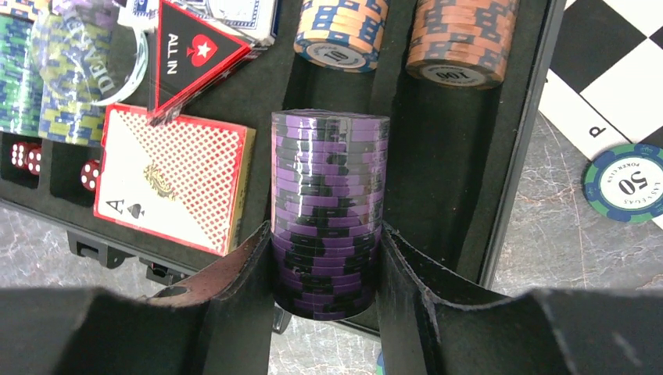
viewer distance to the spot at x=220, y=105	0.17 meters.
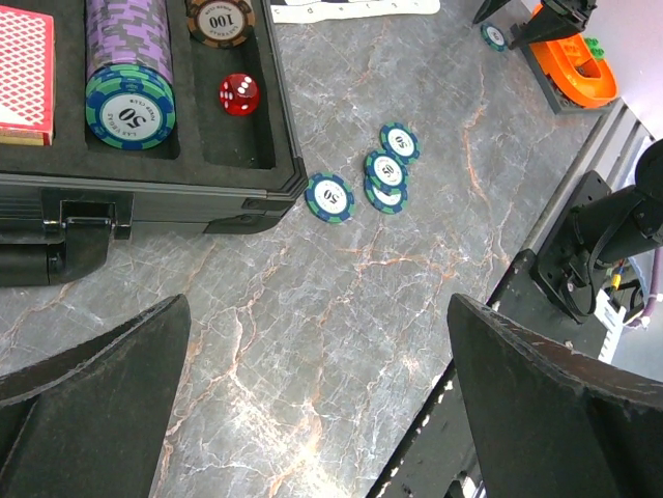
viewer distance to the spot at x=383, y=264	0.33 meters.
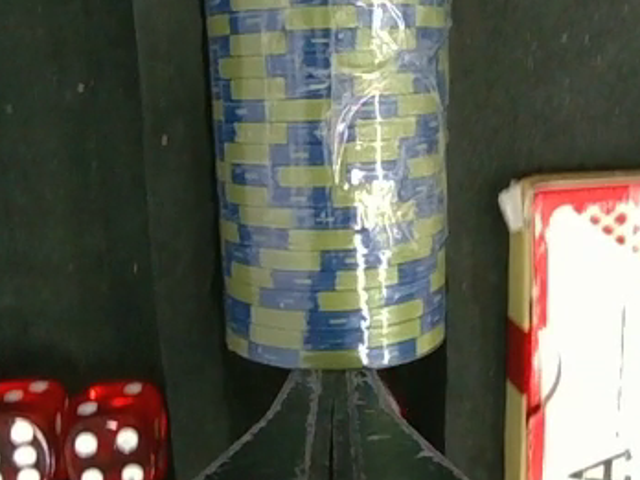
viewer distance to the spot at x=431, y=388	0.15 meters.
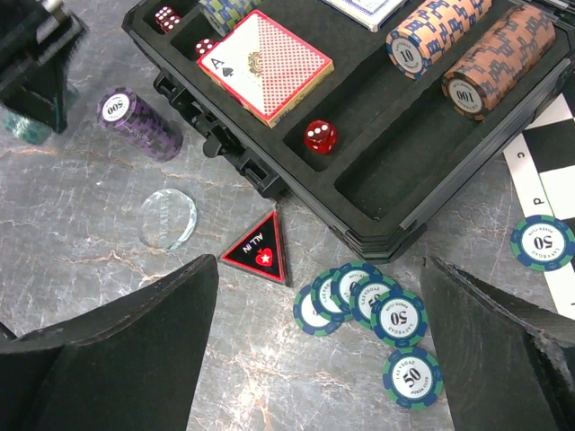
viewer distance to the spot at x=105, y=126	0.34 meters.
